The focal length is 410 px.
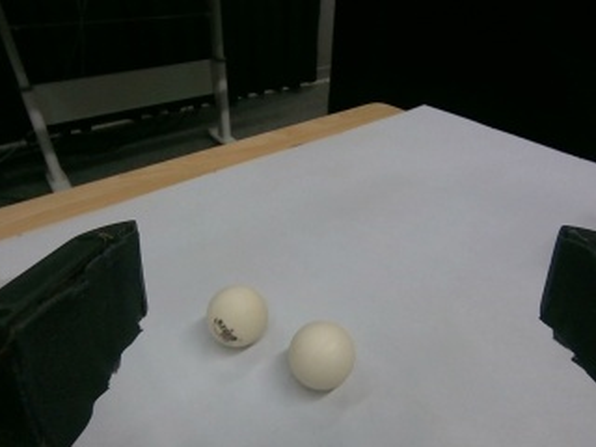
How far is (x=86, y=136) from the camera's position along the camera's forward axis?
2.034 m

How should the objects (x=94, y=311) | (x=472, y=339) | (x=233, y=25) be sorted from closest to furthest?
1. (x=94, y=311)
2. (x=472, y=339)
3. (x=233, y=25)

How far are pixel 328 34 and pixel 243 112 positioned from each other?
0.871 metres

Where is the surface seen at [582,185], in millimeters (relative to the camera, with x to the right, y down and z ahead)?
(337, -45, 470)

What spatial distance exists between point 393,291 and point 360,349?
65mm

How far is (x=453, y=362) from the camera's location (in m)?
0.266

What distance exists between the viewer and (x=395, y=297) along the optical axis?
1.032 feet

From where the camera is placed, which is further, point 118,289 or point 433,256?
point 433,256

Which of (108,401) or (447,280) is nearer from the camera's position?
(108,401)

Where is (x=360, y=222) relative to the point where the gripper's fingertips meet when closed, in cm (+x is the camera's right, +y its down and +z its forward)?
(4.9, -0.9, 28.2)

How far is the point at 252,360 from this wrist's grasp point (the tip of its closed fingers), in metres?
0.176

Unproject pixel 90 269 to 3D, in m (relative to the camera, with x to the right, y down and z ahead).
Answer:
(-0.032, 0.007, 0.063)

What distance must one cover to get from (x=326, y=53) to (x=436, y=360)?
2.784 metres

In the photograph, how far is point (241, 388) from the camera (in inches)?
9.70

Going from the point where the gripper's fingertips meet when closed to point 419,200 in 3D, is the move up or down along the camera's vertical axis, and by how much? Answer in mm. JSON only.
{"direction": "up", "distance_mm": 33}

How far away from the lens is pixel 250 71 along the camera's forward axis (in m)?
2.416

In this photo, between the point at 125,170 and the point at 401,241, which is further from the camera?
the point at 125,170

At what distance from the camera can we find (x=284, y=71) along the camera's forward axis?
256.6cm

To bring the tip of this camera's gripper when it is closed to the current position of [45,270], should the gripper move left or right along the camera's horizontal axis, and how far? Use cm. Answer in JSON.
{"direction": "left", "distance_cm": 4.9}

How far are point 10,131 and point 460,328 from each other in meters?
2.014

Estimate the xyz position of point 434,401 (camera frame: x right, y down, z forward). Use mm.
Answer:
(83, 108, 242)

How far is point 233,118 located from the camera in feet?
7.507

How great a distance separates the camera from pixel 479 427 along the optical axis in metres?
0.229

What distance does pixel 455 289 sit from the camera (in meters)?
0.323

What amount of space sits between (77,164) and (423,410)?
192.8 cm

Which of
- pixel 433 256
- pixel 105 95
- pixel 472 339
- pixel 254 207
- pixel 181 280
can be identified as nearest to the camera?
pixel 472 339

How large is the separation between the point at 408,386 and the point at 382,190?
0.789 feet
